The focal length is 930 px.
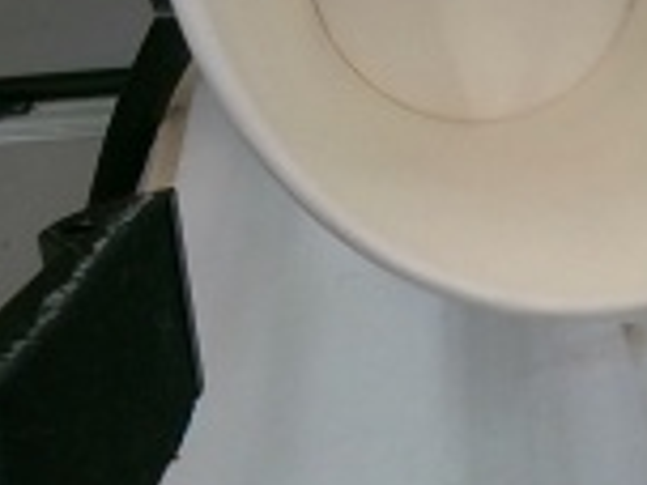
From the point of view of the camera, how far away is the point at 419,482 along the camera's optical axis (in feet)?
0.740

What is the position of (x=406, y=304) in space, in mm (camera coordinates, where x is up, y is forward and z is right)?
(-18, 269, 25)

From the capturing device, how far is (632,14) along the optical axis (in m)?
0.139

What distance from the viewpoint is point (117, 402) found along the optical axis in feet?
0.295

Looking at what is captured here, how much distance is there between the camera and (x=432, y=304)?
26.7cm

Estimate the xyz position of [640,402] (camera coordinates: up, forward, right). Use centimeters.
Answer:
(-4.1, 22.7, 8.2)

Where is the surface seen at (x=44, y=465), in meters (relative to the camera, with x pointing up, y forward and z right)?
(-0.018, 0.078, -0.022)

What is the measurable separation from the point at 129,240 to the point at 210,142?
0.253m

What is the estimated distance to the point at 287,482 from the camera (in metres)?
0.234

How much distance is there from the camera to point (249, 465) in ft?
0.790

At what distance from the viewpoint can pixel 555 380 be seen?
0.780 ft

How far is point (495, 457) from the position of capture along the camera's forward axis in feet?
0.740

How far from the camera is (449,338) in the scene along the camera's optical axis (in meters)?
0.256
